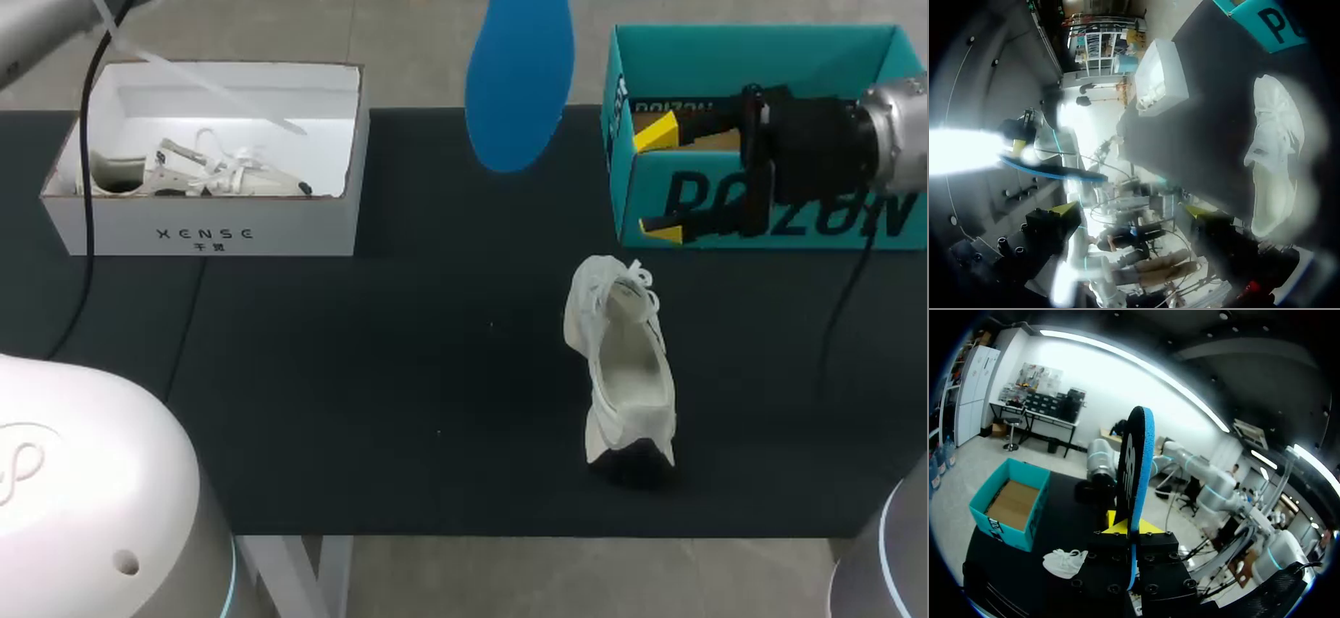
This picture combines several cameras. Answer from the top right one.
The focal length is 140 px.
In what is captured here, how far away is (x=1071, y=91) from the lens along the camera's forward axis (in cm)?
439.4

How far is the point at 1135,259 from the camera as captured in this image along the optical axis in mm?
3068

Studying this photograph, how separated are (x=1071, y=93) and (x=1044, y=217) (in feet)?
17.68

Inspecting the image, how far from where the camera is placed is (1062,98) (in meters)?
4.35

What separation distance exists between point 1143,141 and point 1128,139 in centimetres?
64.4

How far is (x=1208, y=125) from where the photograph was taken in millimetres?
375

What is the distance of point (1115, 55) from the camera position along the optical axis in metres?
2.96

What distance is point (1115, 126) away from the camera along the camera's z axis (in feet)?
15.64

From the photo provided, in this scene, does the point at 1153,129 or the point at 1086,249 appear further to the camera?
the point at 1153,129

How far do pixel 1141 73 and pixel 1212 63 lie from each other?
491mm

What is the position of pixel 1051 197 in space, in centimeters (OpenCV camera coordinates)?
(-288.2, 154.3, 420.9)

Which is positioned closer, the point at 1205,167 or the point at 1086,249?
the point at 1205,167

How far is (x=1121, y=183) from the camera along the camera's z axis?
15.017ft

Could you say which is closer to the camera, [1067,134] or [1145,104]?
[1067,134]

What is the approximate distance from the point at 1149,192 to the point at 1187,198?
82.2cm

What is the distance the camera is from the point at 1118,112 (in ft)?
15.67

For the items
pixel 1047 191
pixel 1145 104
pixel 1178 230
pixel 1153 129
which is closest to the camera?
pixel 1145 104

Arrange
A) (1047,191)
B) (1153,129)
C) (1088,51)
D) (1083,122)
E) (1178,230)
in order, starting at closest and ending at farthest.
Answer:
(1153,129)
(1178,230)
(1088,51)
(1047,191)
(1083,122)

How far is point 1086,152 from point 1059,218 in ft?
15.79

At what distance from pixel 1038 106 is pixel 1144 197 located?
4.41 metres

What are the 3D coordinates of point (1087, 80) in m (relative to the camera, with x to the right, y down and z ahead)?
(-1.619, -2.883, 4.392)

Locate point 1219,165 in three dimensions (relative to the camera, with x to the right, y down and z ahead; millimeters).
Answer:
(271, 31, 349)

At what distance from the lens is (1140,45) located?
7.464 feet
